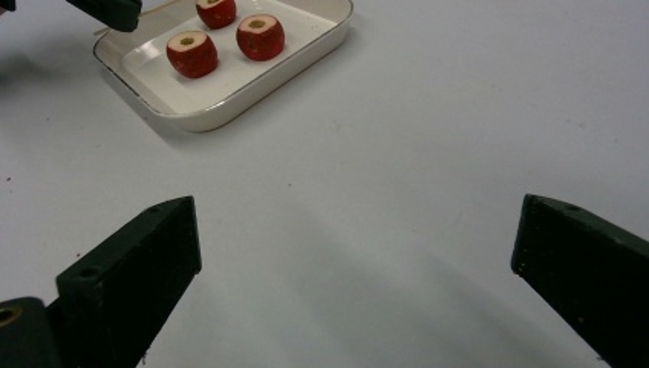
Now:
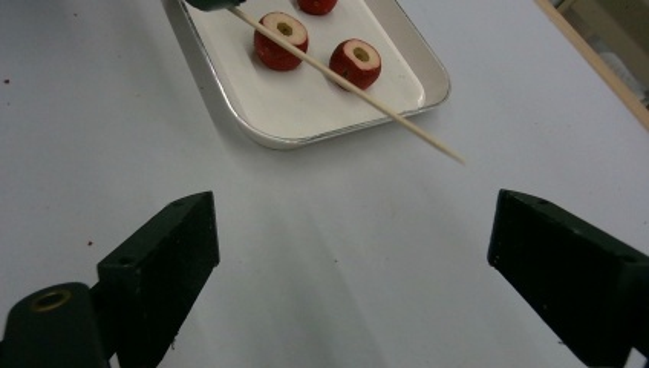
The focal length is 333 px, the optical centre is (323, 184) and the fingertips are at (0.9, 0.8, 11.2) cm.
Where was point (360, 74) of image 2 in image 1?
[261, 37]
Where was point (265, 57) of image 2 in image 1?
[182, 69]
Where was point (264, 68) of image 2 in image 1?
[190, 81]
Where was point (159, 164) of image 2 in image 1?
[122, 182]
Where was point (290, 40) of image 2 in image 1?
[192, 46]
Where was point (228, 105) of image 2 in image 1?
[151, 109]
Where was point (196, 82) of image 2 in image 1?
[138, 114]
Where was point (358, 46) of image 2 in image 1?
[253, 20]
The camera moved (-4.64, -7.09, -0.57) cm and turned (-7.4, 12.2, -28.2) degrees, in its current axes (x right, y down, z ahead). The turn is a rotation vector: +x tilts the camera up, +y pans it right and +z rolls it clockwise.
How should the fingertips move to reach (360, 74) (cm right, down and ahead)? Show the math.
In image 1: (261, 37)
Lens distortion: small
Corrected for the turn = (261, 37) rotated by (7.4, -12.2, 28.2) degrees = (279, -56)
Disparity in y = -56 − 74 = -130 px
Pixels from centre = -56 − 184 = -240 px
Depth = (focal length × move down − pixels from centre × move ahead) ÷ disparity = (333 × (-7.09) − (-240) × (-0.57)) ÷ (-130) = (-2360.97 − 136.8) ÷ (-130) = -2497.77 ÷ (-130) = 19.2 cm
Right of the camera = (x − centre x) × depth ÷ focal length = (360 − 323) × 19.2 ÷ 333 = 2.1 cm
Down from the camera = (y − centre y) × depth ÷ focal length = (74 − 184) × 19.2 ÷ 333 = -6.3 cm
Offset = (right, down, depth) − fingertips = (2.1, -6.3, 19.2) − (0.9, 0.8, 11.2) = (1.2, -7.1, 8.0) cm
Between the fingers? no
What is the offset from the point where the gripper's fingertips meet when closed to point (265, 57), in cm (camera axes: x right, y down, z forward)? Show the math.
In image 1: (182, 69)
Lens distortion: small
Corrected for the turn = (182, 69) rotated by (7.4, -12.2, 28.2) degrees = (178, -79)
Disparity in y = -79 − 57 = -136 px
Pixels from centre = -79 − 184 = -263 px
Depth = (focal length × move down − pixels from centre × move ahead) ÷ disparity = (333 × (-7.09) − (-263) × (-0.57)) ÷ (-136) = (-2360.97 − 149.91) ÷ (-136) = -2510.88 ÷ (-136) = 18.5 cm
Right of the camera = (x − centre x) × depth ÷ focal length = (265 − 323) × 18.5 ÷ 333 = -3.2 cm
Down from the camera = (y − centre y) × depth ÷ focal length = (57 − 184) × 18.5 ÷ 333 = -7.1 cm
Offset = (right, down, depth) − fingertips = (-3.2, -7.1, 18.5) − (0.9, 0.8, 11.2) = (-4.1, -7.9, 7.3) cm
Between the fingers? no
